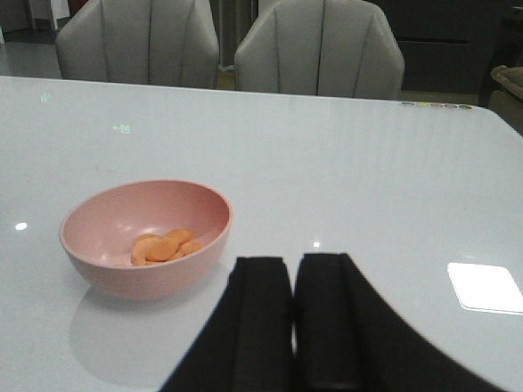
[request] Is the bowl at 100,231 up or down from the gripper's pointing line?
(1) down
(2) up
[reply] 1
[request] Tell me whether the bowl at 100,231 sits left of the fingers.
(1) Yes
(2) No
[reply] 1
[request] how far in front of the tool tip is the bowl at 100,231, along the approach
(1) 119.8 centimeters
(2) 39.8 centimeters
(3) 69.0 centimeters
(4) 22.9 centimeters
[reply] 4
